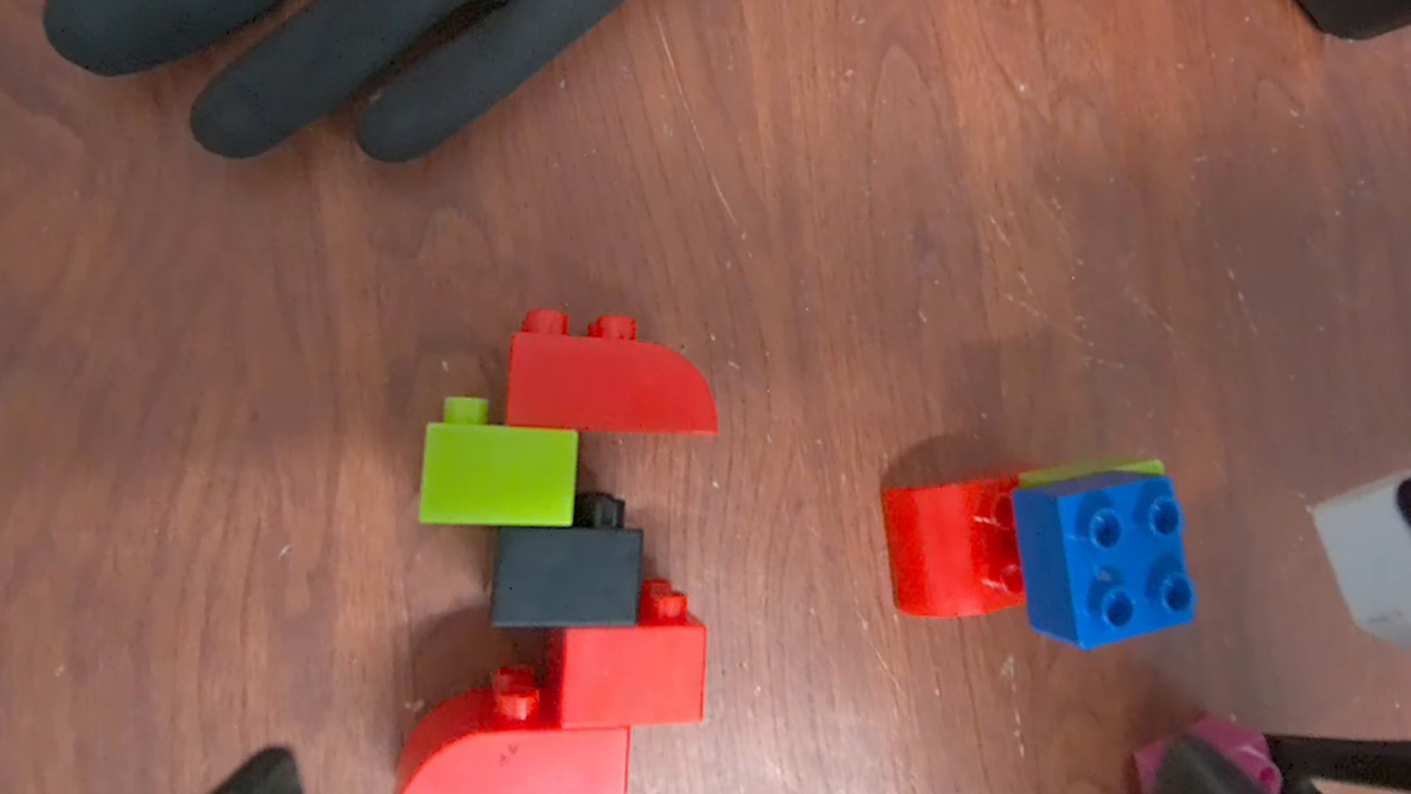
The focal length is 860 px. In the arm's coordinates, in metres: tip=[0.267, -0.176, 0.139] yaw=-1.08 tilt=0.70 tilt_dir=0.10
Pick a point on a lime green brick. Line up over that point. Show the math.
Lime green brick: at (497, 476)
Spot straight below the gripper: (603, 606)
Error right in the image ~ -0.023 m
Error up in the image ~ 0.026 m
Image right, in the arm's axes = (cos(yaw), sin(yaw)) = (cos(-1.08), sin(-1.08)) = (0.471, -0.882)
Image up, in the arm's axes = (-sin(yaw), cos(yaw)) = (0.882, 0.471)
Move = error right * image right + error up * image up = -0.023 * (0.471, -0.882) + 0.026 * (0.882, 0.471) = (0.012, 0.033) m
Goal = tip + move = (0.267, -0.176) + (0.012, 0.033) = (0.279, -0.143) m
Length of the move = sqrt(0.012**2 + 0.033**2) = 0.035 m
Lined up already (within 0.02 m)? 0.035 >= 0.02, so no
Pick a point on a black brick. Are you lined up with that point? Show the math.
Black brick: at (565, 577)
Spot straight below the gripper: (603, 606)
Error right in the image ~ -0.008 m
Error up in the image ~ 0.006 m
Image right, in the arm's axes = (cos(yaw), sin(yaw)) = (cos(-1.08), sin(-1.08)) = (0.471, -0.882)
Image up, in the arm's axes = (-sin(yaw), cos(yaw)) = (0.882, 0.471)
Move = error right * image right + error up * image up = -0.008 * (0.471, -0.882) + 0.006 * (0.882, 0.471) = (0.002, 0.010) m
Goal = tip + move = (0.267, -0.176) + (0.002, 0.010) = (0.269, -0.166) m
Length of the move = sqrt(0.002**2 + 0.010**2) = 0.010 m
Lined up (within 0.02 m)? 0.010 < 0.02, so yes
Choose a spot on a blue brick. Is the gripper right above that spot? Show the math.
Blue brick: at (1105, 558)
Spot straight below the gripper: (603, 606)
Error right in the image ~ 0.108 m
Error up in the image ~ 0.008 m
Image right, in the arm's axes = (cos(yaw), sin(yaw)) = (cos(-1.08), sin(-1.08)) = (0.471, -0.882)
Image up, in the arm's axes = (-sin(yaw), cos(yaw)) = (0.882, 0.471)
Move = error right * image right + error up * image up = 0.108 * (0.471, -0.882) + 0.008 * (0.882, 0.471) = (0.058, -0.091) m
Goal = tip + move = (0.267, -0.176) + (0.058, -0.091) = (0.325, -0.267) m
Length of the move = sqrt(0.058**2 + (-0.091)**2) = 0.108 m
Lined up (within 0.02 m)? 0.108 >= 0.02, so no
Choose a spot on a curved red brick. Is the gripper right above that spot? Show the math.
Curved red brick: at (613, 389)
Spot straight below the gripper: (603, 606)
Error right in the image ~ 0.001 m
Error up in the image ~ 0.044 m
Image right, in the arm's axes = (cos(yaw), sin(yaw)) = (cos(-1.08), sin(-1.08)) = (0.471, -0.882)
Image up, in the arm's axes = (-sin(yaw), cos(yaw)) = (0.882, 0.471)
Move = error right * image right + error up * image up = 0.001 * (0.471, -0.882) + 0.044 * (0.882, 0.471) = (0.039, 0.020) m
Goal = tip + move = (0.267, -0.176) + (0.039, 0.020) = (0.306, -0.156) m
Length of the move = sqrt(0.039**2 + 0.020**2) = 0.044 m
Lined up (within 0.02 m)? 0.044 >= 0.02, so no
